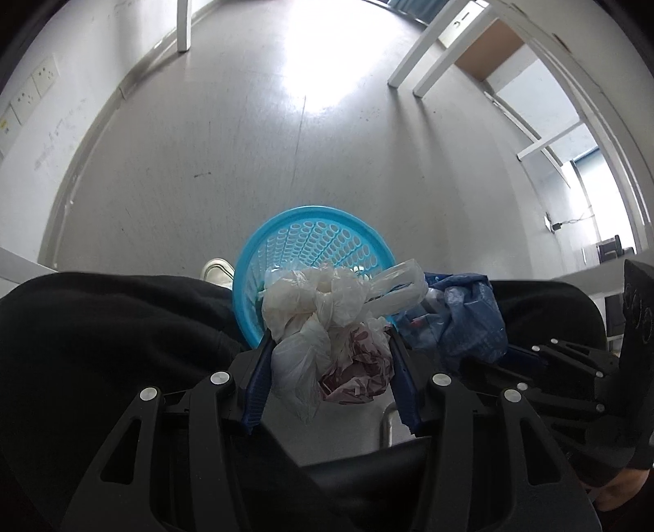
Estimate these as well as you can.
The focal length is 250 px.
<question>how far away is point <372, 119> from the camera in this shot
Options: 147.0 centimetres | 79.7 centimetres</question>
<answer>79.7 centimetres</answer>
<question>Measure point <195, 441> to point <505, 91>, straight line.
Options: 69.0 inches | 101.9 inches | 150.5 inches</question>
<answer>101.9 inches</answer>
